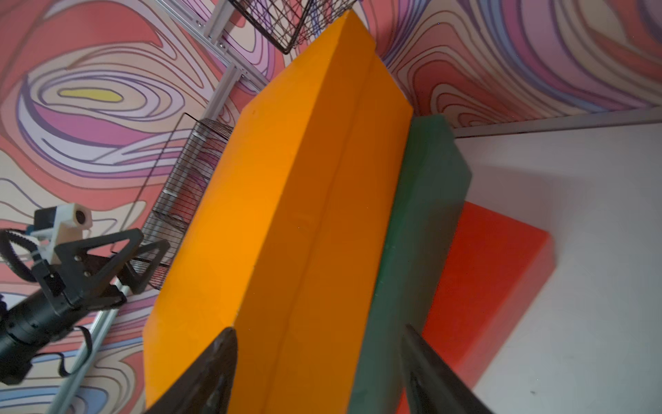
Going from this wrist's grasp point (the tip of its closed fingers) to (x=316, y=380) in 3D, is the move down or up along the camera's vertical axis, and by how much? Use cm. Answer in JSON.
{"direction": "down", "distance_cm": 6.9}

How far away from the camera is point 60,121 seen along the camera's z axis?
464mm

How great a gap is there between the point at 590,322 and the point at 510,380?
11.3 centimetres

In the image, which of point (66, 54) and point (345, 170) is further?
point (66, 54)

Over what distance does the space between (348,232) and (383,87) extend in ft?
0.457

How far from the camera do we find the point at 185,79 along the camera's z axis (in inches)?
22.89

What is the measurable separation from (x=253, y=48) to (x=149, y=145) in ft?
1.123

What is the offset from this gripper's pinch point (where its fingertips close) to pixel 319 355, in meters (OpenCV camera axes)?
(-0.002, 0.054, 0.079)

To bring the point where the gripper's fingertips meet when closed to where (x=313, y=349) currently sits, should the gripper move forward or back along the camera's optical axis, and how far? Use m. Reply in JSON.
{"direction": "forward", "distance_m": 0.074}

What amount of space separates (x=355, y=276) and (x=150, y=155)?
0.596m

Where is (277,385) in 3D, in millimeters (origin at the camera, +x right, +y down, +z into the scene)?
(-28, 107, 150)

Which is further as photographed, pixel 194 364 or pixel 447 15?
pixel 447 15

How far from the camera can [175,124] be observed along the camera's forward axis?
0.582 meters

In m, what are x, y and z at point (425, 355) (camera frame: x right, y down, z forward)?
(0.034, 0.045, 0.075)

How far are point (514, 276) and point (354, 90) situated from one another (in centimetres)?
24.8

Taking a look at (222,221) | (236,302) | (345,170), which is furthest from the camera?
(222,221)

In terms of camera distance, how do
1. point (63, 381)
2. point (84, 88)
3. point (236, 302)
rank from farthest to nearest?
point (63, 381) → point (84, 88) → point (236, 302)

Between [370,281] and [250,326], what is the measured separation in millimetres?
116

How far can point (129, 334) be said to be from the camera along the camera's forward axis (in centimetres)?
59.1

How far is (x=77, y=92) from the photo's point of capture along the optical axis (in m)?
0.472

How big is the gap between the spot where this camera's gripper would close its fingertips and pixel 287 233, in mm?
74

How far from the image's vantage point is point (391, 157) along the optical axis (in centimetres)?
23.7

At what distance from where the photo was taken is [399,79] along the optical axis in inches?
18.47

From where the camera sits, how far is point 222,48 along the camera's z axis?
60.0 cm

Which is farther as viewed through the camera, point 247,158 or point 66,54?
point 66,54

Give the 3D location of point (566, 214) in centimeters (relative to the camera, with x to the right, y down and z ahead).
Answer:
(34.7, 1.0, 32.8)

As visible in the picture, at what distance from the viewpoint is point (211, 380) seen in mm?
73
